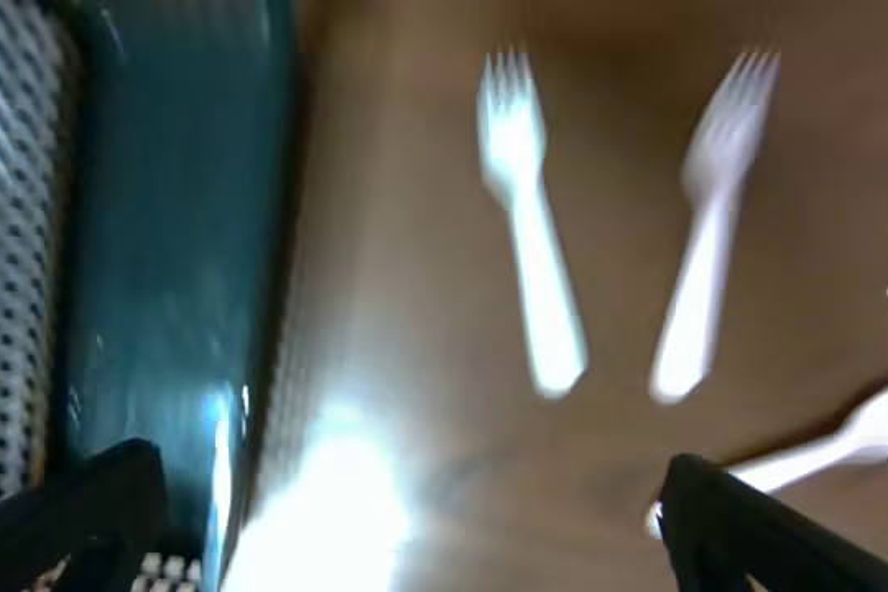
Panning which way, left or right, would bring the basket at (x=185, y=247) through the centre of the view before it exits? left
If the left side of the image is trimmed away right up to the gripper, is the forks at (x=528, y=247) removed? no
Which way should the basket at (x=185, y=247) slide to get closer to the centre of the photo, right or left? right
